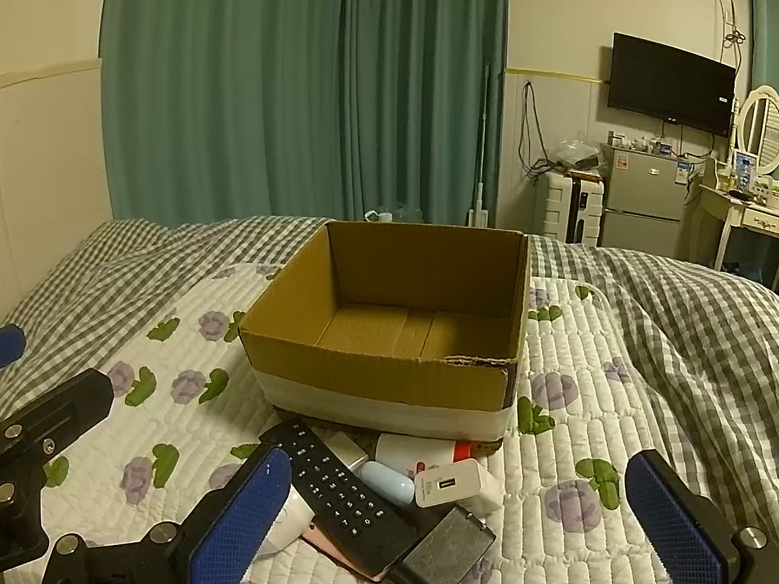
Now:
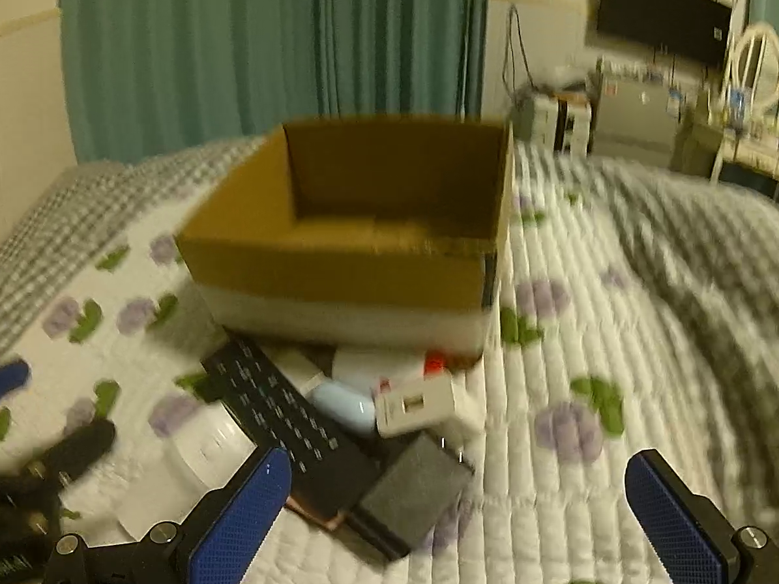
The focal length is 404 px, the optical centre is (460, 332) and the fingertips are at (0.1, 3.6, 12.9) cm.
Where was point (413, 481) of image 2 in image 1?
[445, 545]
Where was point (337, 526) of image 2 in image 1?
[381, 579]
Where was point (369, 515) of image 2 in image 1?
[409, 570]
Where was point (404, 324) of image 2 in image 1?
[437, 418]
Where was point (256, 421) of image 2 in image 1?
[311, 490]
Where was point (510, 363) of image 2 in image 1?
[525, 449]
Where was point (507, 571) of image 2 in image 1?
out of view
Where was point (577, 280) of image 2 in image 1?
[584, 373]
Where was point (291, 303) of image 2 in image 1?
[340, 395]
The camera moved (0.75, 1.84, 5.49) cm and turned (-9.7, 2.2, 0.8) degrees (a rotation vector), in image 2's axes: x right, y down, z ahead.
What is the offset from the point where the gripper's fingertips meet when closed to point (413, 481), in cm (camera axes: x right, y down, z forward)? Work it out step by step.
Match in image 1: (445, 545)
Lens distortion: too large to triangulate
Estimated depth ≈ 19.8 cm
Right of the camera ≈ -2.4 cm
Down from the camera ≈ 7.8 cm
From the fingertips = (right, down, depth) - fingertips = (-2.4, 7.8, 19.8) - (0.1, 3.6, 12.9) = (-2.5, 4.2, 6.9) cm
Between the fingers? no
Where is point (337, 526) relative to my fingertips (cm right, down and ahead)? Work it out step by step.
Match in image 1: (381, 579)
Lens distortion: large, but it mostly cancels out here
Without the rotation = (381, 579) rotated by (9.7, -2.2, -0.8) degrees = (375, 496)
Shift in x = 375 - 337 = 38 px
Pixels from centre = 375 - 460 = -85 px
Depth = (focal length · move right - pixels from centre · move ahead) / shift = (404 · 0.75 - (-85) · 5.49) / 38 = (303 - (-466.65)) / 38 = 769.65 / 38 = 20.3 cm
Right of the camera ≈ -7.0 cm
Down from the camera ≈ 11.0 cm
From the fingertips = (right, down, depth) - fingertips = (-7.0, 11.0, 20.3) - (0.1, 3.6, 12.9) = (-7.1, 7.4, 7.4) cm
Between the fingers? no
